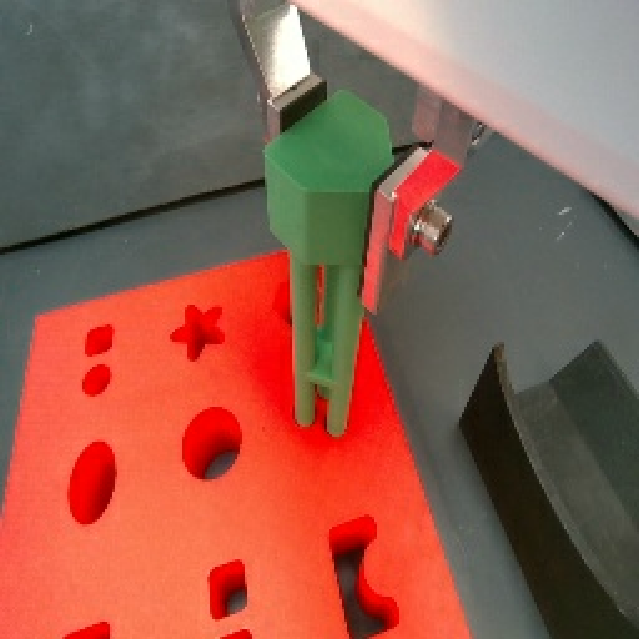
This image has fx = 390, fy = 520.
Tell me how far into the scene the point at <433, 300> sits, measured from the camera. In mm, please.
347 mm
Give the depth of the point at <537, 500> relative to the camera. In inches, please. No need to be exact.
9 in
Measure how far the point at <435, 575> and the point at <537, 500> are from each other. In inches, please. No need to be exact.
3 in
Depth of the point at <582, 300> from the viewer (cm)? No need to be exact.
34 cm
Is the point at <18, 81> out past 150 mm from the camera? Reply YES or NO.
YES
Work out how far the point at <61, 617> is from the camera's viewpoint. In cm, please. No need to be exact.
19 cm
